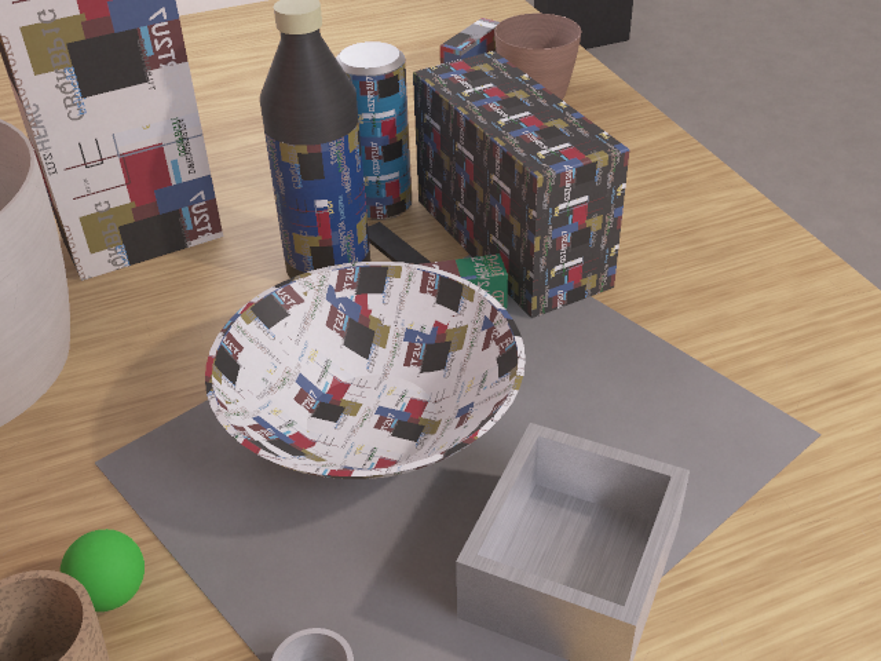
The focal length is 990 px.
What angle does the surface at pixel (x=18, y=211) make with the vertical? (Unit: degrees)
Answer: Around 0 deg.
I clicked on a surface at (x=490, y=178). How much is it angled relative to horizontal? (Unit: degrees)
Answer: Around 90 deg.
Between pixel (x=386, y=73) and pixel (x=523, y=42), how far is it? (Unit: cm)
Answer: Around 29.8 centimeters.
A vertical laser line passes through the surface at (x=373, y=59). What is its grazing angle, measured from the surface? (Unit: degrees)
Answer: Around 89 deg.
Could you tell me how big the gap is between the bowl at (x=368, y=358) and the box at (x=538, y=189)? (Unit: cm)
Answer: Around 5.4 centimeters.
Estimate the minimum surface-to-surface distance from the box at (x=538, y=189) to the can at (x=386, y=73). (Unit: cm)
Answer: Around 0.5 centimeters.
